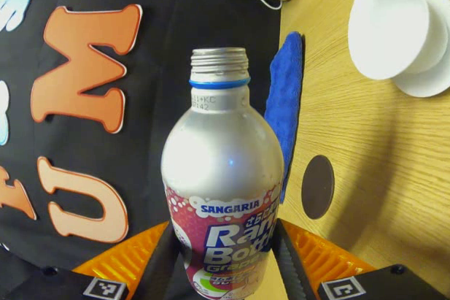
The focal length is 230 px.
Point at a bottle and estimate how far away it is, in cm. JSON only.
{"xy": [222, 153], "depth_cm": 8.8}
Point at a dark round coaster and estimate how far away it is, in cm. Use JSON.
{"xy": [319, 174], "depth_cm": 28.1}
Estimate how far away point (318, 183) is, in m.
0.28
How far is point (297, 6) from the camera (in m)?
0.44
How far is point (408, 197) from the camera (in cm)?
12.3
